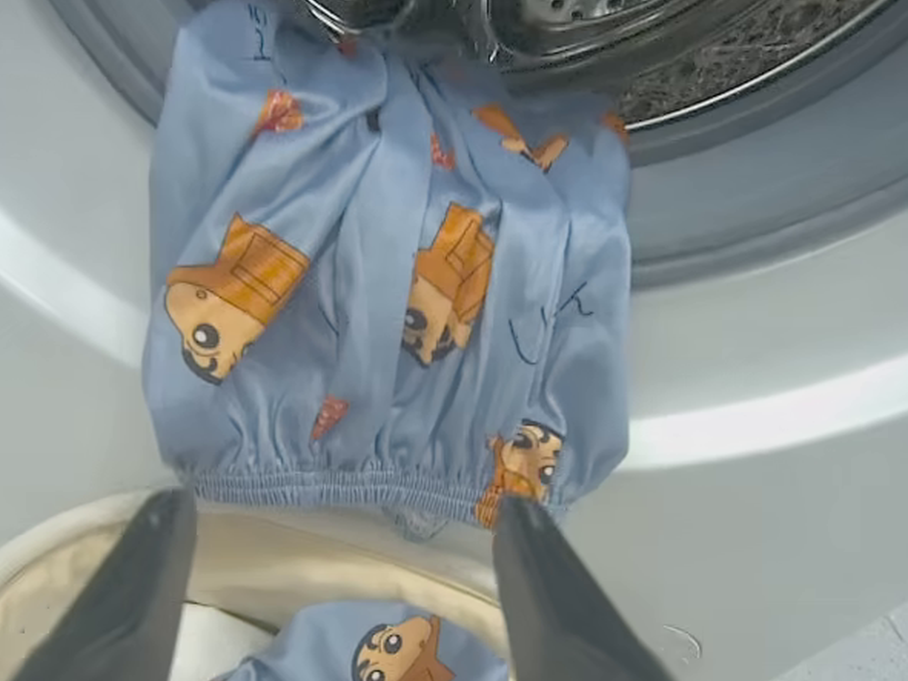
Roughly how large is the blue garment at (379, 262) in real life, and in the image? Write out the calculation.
Physical size ≈ 15.5 cm
Edge pixels: (153, 253), (627, 273)
Size in the image = √((627 - 153)² + (273 - 253)²) = 474 px
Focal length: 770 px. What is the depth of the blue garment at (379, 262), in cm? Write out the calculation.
Depth = focal length · physical size / size in the image = 770 · 15.5 / 474 = 25.2 cm
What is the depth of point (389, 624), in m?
0.334
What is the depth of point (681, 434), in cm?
31.5
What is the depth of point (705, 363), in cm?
29.8
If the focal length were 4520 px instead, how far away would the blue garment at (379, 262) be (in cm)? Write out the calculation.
Depth = focal length · physical size / size in the image = 4520 · 15.5 / 474 = 147.8 cm
